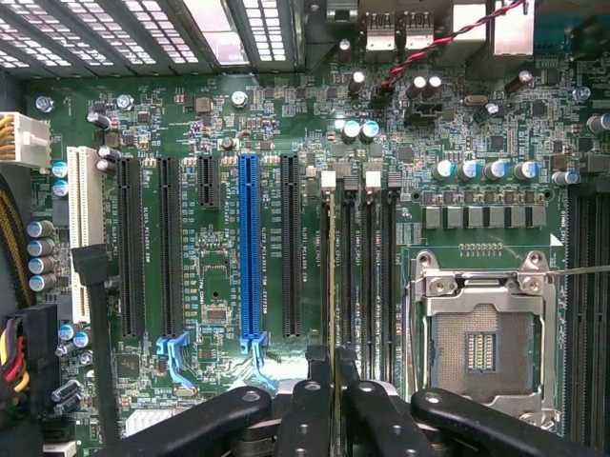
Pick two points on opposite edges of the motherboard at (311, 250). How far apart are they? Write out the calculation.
Actual size ≈ 26.5 cm
Edge pixels: (53, 263), (567, 238)
Apparent size = √((567 - 53)² + (263 - 238)²) = 515 px
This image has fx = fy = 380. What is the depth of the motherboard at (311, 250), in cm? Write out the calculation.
Distance from the camera = focal length · actual size / apparent size = 380 · 26.5 / 515 = 19.6 cm
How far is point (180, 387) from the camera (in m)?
0.196
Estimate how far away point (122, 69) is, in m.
0.181
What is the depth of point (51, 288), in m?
0.195
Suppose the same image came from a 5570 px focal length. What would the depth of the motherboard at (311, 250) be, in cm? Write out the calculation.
Distance from the camera = focal length · actual size / apparent size = 5570 · 26.5 / 515 = 286.6 cm
